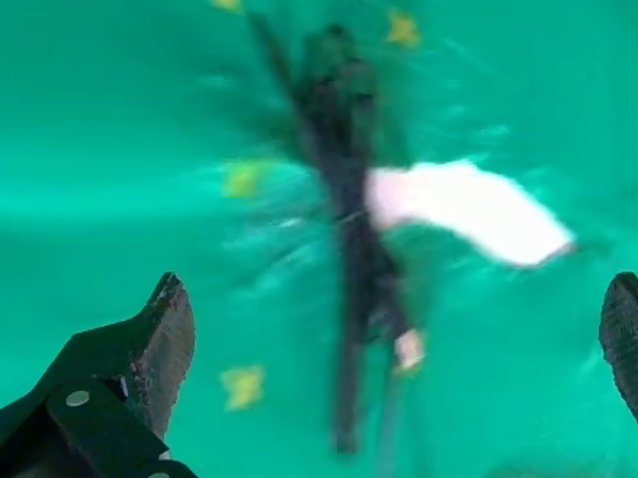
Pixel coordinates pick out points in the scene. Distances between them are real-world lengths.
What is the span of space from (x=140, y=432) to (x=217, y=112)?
158mm

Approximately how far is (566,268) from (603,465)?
0.276ft

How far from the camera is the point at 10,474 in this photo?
0.305ft

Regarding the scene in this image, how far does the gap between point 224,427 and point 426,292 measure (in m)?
0.090

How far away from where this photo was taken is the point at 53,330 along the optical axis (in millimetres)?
216

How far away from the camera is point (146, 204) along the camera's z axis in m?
0.224

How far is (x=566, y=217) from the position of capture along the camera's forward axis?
10.11 inches

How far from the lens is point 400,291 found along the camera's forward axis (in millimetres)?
241

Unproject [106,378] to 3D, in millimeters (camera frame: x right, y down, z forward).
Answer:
(-35, 23, 106)

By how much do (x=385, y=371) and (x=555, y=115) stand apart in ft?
0.415

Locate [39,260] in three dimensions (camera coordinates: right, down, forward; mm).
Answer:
(-93, 7, 216)

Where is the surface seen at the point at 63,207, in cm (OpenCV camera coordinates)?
(-8.6, -1.1, 21.8)

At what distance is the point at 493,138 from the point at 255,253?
10.6 cm

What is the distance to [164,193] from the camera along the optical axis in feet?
0.740

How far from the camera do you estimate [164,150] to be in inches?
8.92

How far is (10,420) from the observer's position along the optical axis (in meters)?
0.099

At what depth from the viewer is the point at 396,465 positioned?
23.7cm

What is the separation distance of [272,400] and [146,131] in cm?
10.5
